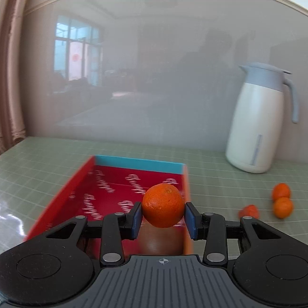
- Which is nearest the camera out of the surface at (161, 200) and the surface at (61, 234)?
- the surface at (61, 234)
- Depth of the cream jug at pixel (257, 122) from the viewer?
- around 341 millimeters
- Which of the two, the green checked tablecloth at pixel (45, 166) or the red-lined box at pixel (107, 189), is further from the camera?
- the green checked tablecloth
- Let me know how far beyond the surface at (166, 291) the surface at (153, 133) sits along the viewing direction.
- around 483 millimeters
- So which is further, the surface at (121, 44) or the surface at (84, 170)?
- the surface at (121, 44)
